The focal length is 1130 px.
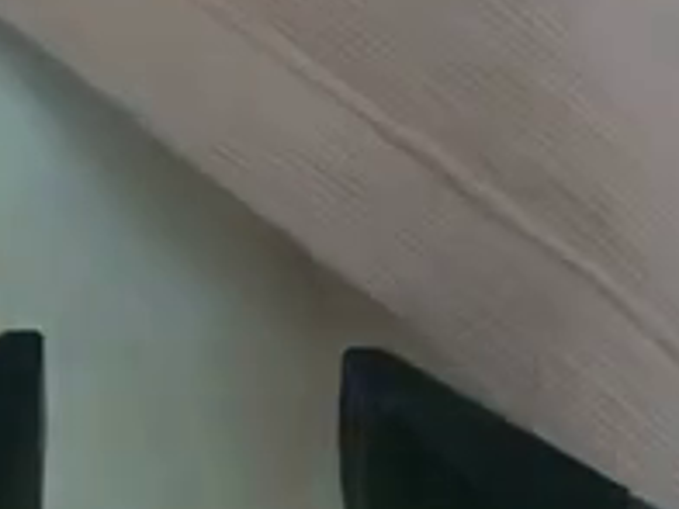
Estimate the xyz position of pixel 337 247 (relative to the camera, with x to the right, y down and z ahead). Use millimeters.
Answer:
(-1, -1, 147)

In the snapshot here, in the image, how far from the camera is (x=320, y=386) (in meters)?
0.15

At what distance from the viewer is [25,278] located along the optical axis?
0.14 metres

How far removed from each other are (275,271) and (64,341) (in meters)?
0.03

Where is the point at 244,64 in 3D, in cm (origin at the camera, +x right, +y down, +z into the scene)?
(-1.2, -2.4, 14.3)

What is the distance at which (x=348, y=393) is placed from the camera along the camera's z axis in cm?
10.5

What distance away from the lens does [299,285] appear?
0.497 feet

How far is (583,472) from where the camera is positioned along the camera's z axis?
84 mm

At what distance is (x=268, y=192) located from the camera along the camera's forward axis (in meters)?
0.14

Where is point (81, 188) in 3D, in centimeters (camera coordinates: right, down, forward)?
(-3.3, -0.8, 14.2)

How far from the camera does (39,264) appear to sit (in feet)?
0.46

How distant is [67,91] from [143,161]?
1.3 centimetres

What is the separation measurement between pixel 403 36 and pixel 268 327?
4.1 centimetres

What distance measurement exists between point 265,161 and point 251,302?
0.76 inches

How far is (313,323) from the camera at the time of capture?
15.2 cm

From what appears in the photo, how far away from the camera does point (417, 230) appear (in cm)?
14.9
